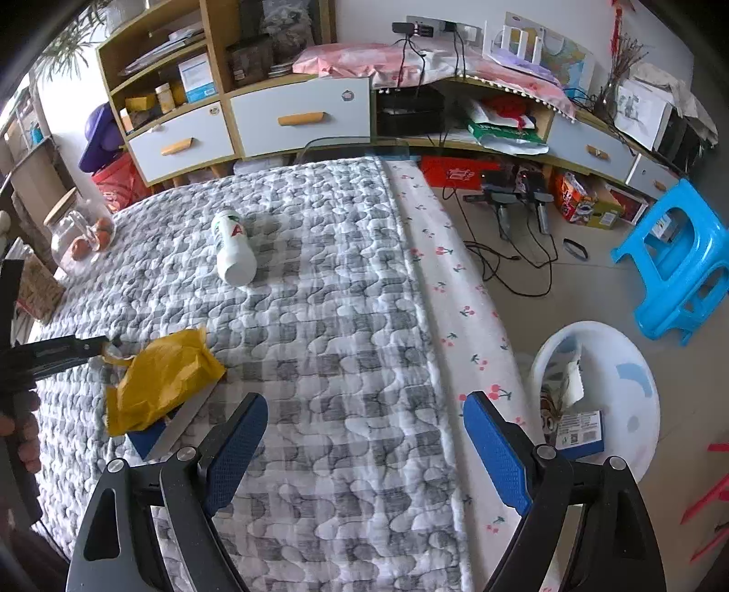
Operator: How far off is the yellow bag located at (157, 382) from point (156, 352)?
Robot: 2.5 centimeters
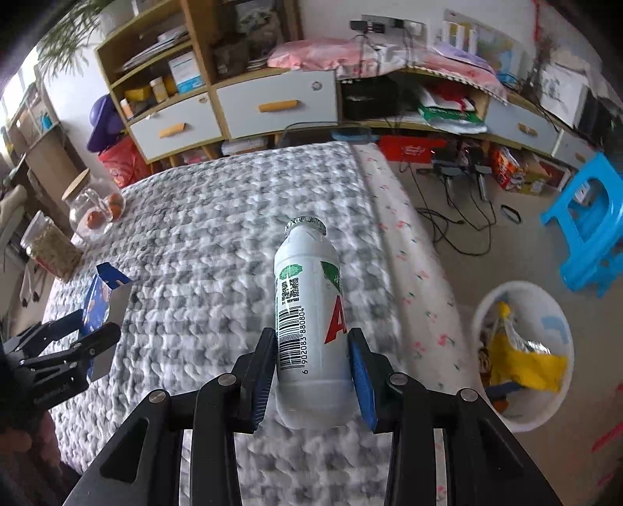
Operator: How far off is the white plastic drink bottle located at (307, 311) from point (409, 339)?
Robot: 14.9 centimeters
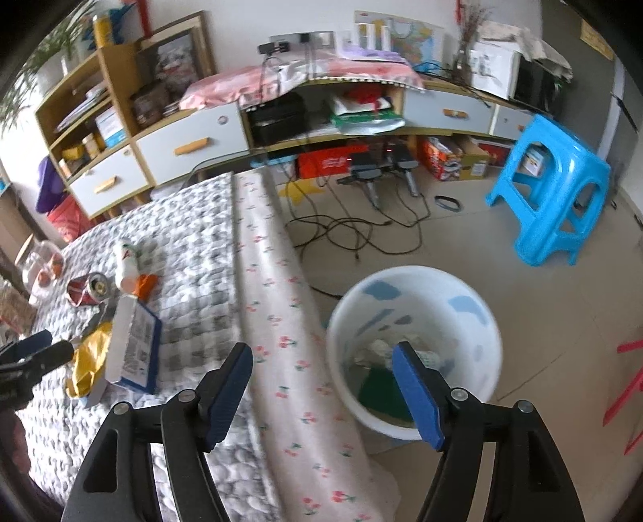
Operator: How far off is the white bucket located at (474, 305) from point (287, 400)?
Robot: 22.2 centimeters
